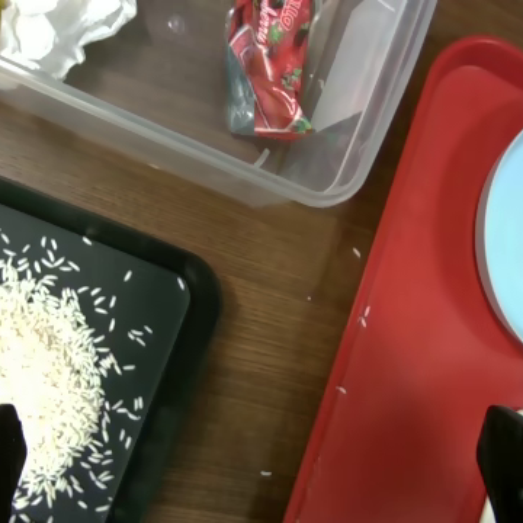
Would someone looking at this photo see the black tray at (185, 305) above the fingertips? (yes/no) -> Yes.
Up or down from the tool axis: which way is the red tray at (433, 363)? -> In the gripper's frame, the vertical direction toward the red tray at (433, 363) is down.
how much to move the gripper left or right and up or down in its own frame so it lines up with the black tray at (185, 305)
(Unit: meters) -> To center the black tray at (185, 305) on the tool axis, the gripper moves 0.038 meters to the left and 0.065 meters down.
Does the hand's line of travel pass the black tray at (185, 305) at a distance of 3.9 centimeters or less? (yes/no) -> no
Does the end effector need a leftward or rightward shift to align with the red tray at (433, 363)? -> The red tray at (433, 363)? right.
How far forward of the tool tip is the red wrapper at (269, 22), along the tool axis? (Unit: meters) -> That'd be 0.208 meters.
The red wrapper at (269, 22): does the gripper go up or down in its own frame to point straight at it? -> To aim directly at the red wrapper at (269, 22), the end effector must shift, in its own frame, up.
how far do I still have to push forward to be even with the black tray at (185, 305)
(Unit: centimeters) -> Around 15.4 centimeters to go.
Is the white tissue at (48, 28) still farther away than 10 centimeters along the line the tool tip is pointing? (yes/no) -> yes
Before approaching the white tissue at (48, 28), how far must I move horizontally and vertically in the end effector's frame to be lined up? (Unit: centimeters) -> It's 9.3 centimeters to the left and 7.5 centimeters up.
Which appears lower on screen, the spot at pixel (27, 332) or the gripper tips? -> In the frame, the gripper tips appear lower than the spot at pixel (27, 332).
